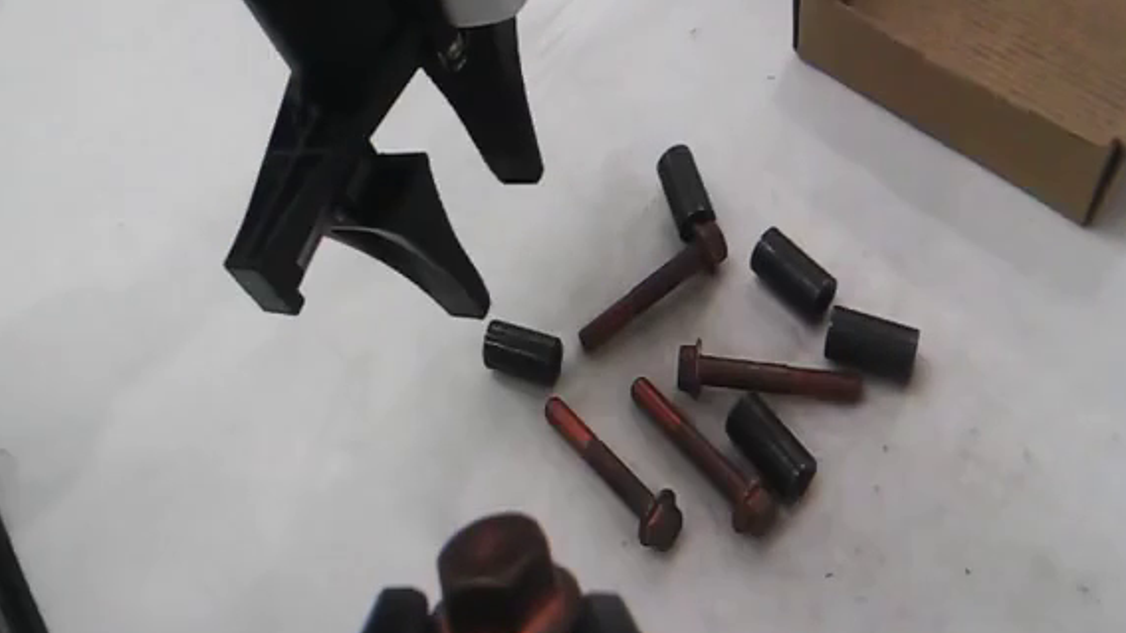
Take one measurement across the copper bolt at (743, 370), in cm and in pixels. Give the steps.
Real size ~ 6.7 cm
Opposite edges: (678, 368), (860, 376)
Size in pixels = sqrt((860 - 678)**2 + (376 - 368)**2) = 182 px
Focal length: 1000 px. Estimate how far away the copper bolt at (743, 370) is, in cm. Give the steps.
Distance = focal length * real size / size in pixels = 1000 * 6.7 / 182 = 36.8 cm
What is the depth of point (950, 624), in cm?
33.6
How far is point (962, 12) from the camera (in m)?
0.456
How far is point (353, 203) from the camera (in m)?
0.293
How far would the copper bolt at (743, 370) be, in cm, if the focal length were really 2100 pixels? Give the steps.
Distance = focal length * real size / size in pixels = 2100 * 6.7 / 182 = 77.3 cm
